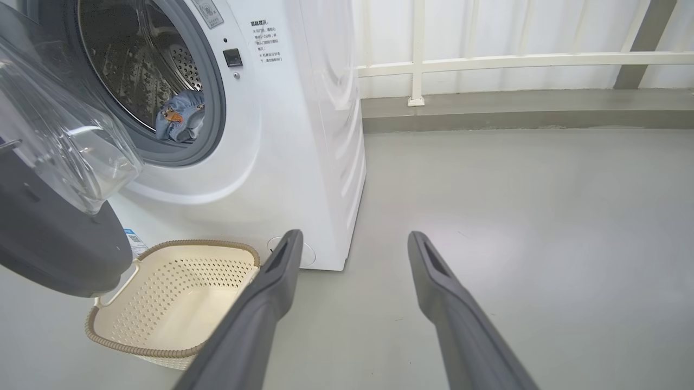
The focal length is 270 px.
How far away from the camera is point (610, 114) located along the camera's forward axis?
92.0 centimetres

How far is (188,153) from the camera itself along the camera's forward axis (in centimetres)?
46.6

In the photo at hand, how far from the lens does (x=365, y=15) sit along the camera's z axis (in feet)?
3.342

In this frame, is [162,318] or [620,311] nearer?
[620,311]

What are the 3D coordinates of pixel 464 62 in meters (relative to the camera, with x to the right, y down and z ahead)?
(0.477, -0.532, 1.048)

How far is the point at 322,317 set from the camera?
1.681 ft

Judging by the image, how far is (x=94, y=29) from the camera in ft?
1.455

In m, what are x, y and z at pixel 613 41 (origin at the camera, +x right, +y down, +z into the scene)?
(1.009, -0.578, 0.934)

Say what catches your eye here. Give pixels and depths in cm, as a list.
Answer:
- white rail [542, 59]: 99.0 cm

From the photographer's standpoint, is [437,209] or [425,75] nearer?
[437,209]

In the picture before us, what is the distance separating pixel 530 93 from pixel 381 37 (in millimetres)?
673

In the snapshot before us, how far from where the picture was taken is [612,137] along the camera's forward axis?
0.882m

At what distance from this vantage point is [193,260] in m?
0.569

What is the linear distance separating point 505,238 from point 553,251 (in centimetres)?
9.5

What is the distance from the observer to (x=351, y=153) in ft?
2.079

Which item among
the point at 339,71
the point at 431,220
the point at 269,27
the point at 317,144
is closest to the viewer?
the point at 269,27

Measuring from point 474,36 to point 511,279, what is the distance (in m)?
0.939

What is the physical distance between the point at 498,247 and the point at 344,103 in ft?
1.527
